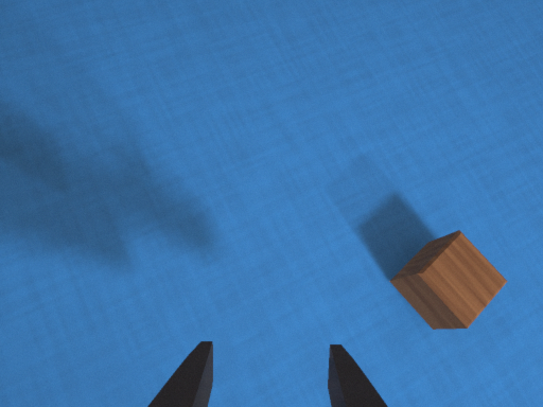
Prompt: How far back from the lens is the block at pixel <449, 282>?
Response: Around 214 mm.

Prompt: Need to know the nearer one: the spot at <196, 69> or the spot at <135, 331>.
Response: The spot at <135, 331>.

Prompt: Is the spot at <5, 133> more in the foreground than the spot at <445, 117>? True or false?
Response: True

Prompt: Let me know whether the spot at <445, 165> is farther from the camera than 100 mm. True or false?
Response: True

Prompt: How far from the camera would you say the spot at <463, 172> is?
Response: 276 mm from the camera.

